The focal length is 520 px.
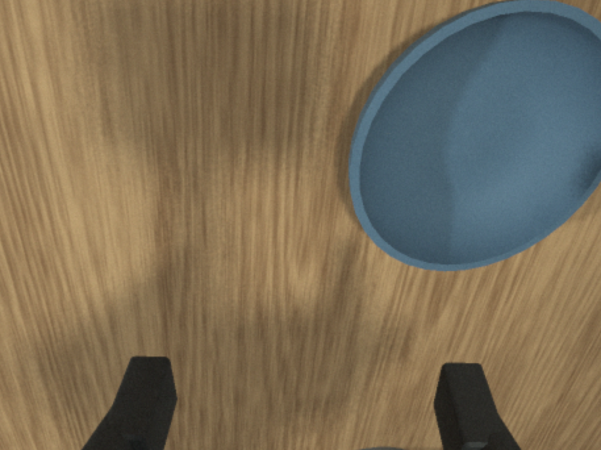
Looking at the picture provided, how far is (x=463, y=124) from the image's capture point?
177mm

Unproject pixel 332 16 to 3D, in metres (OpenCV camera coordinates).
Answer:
(0.009, -0.061, 0.153)

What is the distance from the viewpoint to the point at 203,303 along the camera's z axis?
0.674 ft

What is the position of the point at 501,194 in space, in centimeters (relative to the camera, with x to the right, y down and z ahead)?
(7.5, -1.1, 19.3)

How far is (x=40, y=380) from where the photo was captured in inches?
8.35

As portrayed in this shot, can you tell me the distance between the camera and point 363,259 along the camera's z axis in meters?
0.208

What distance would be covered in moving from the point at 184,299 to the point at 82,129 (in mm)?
76

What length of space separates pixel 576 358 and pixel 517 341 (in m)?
0.046

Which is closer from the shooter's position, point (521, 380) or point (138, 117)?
point (138, 117)

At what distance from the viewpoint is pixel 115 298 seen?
0.642 ft

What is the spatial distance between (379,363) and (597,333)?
11.9 cm

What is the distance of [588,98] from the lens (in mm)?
169

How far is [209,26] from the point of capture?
149mm

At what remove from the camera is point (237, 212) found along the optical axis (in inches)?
7.27

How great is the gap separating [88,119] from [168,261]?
2.30 inches

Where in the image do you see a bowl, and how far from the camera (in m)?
[488,133], 0.181 m

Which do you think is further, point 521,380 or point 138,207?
point 521,380
